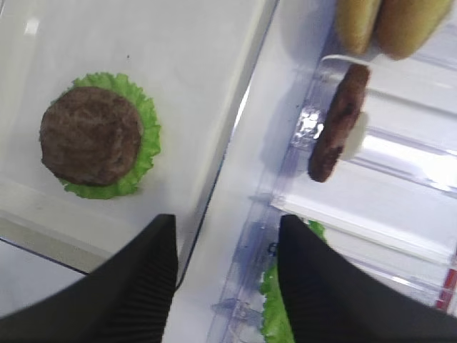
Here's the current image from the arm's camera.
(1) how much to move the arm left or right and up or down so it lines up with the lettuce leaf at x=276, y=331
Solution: I'd say 3.9 centimetres right and 16.6 centimetres down.
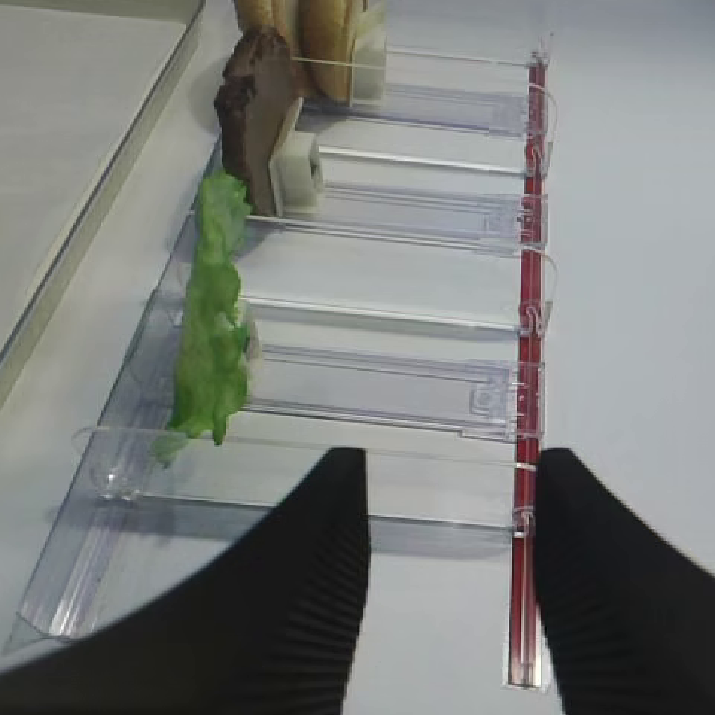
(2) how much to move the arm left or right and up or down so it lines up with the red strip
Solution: I'd say 2.7 centimetres right and 13.4 centimetres down.
